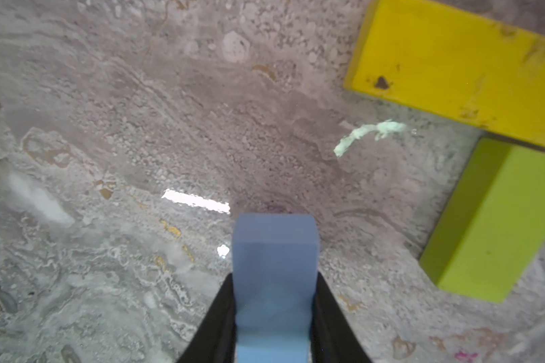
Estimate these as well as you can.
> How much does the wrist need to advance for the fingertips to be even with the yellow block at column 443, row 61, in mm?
14
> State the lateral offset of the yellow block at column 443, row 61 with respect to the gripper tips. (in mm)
right: 53
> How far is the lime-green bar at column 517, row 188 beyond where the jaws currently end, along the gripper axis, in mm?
6
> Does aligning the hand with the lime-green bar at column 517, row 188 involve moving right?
Yes
